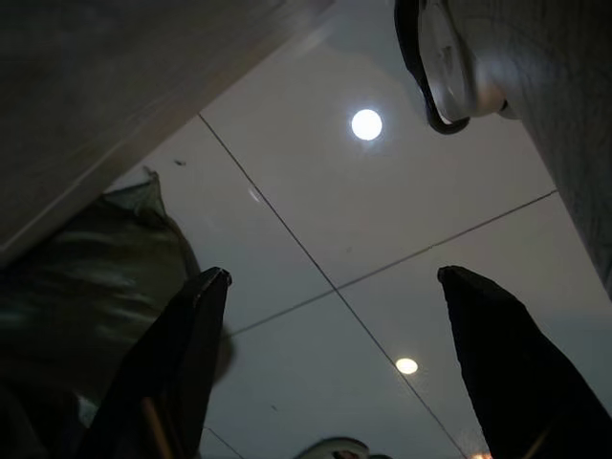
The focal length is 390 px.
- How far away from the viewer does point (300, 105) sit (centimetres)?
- ~58.1 centimetres.
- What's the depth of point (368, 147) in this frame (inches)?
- ~23.6 inches.
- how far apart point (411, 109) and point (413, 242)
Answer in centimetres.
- ~23.6 centimetres.
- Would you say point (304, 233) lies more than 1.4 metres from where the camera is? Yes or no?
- No.
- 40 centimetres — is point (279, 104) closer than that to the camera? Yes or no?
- No.
